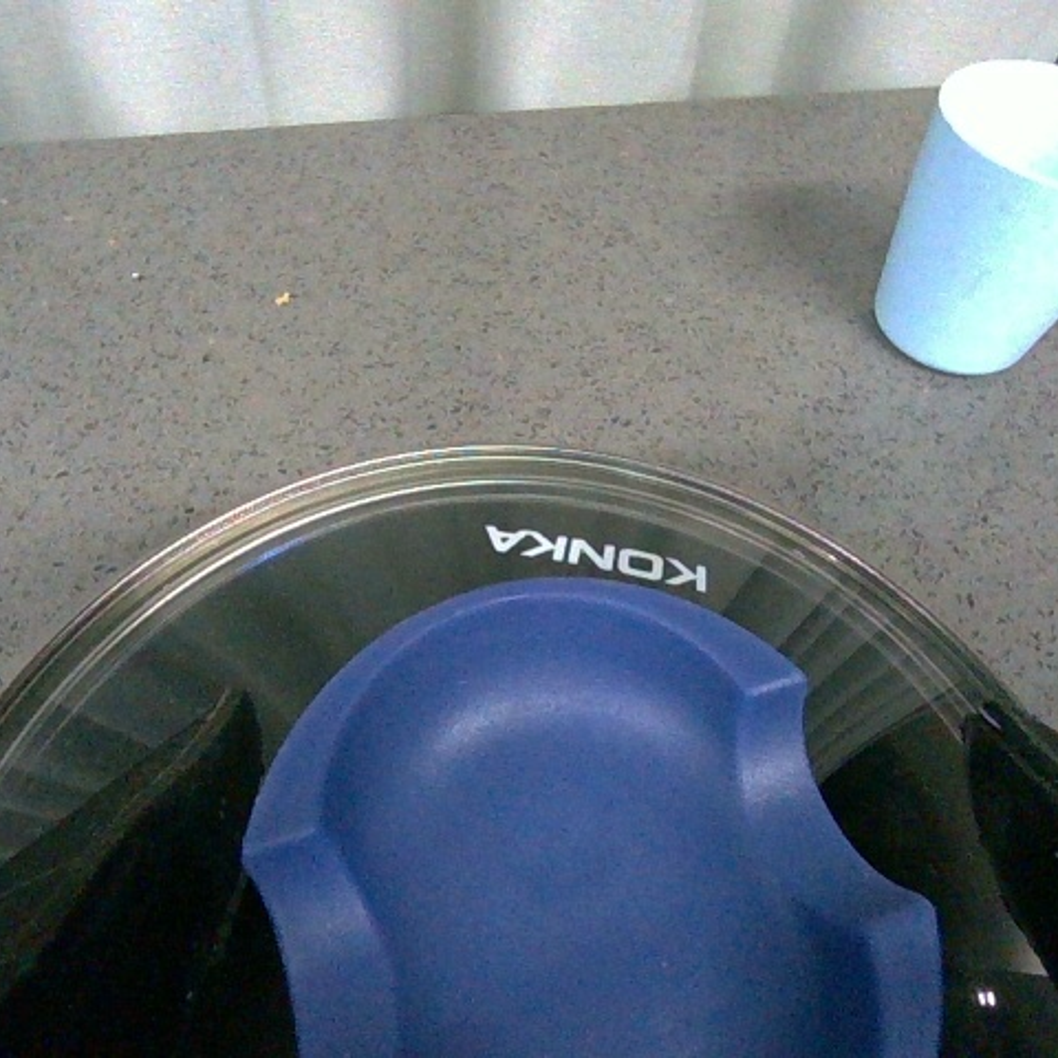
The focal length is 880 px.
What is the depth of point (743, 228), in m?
0.362
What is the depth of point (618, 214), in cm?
36.1
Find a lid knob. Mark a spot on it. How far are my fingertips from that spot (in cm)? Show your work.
Where the fingertips would meet: pixel (599, 727), depth ~ 10.2 cm
Lid knob: pixel (580, 838), depth ~ 8.1 cm
Ahead = object depth - fingertip depth = 8.1 - 10.2 = -2.1 cm
Right of the fingertips ~ -0.3 cm
Down from the fingertips ~ 0.6 cm
Total distance = sqrt(ahead**2 + right**2 + down**2) = sqrt((-2.1)**2 + (-0.3)**2 + 0.6**2) = 2.2 cm
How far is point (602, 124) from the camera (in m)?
0.405
